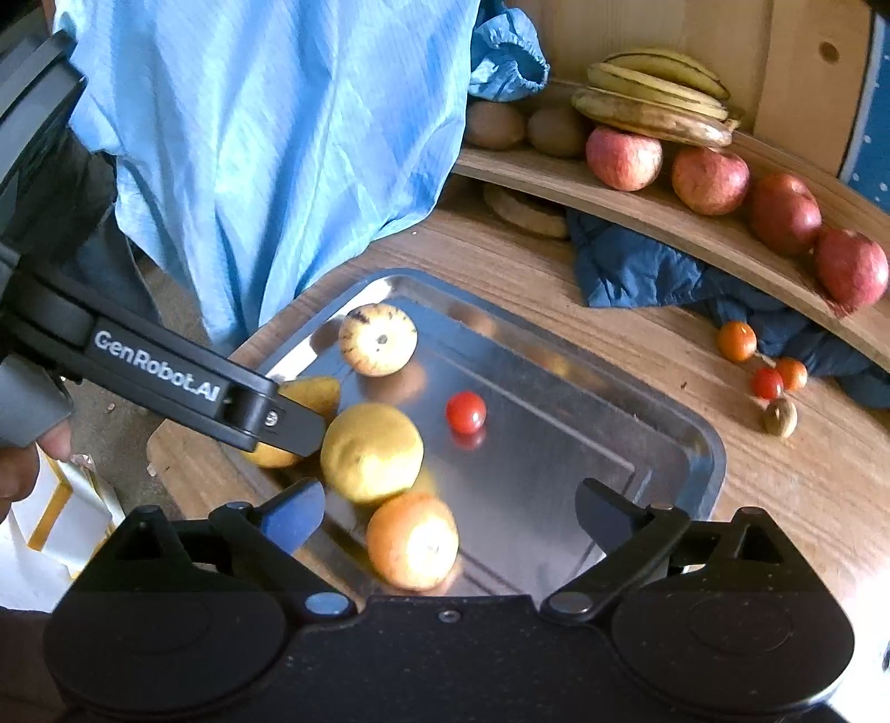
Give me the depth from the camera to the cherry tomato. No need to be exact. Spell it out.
Twenty-five centimetres.
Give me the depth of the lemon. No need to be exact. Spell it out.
Nineteen centimetres.
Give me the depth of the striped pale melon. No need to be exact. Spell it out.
Twenty-six centimetres.
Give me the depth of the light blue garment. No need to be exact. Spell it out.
Twenty-seven centimetres.
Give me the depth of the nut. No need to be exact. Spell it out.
Twenty-two centimetres.
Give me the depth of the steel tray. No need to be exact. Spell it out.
Twenty-three centimetres.
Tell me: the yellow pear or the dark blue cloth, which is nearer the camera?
The yellow pear.
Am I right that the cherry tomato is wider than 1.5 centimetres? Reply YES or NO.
YES.
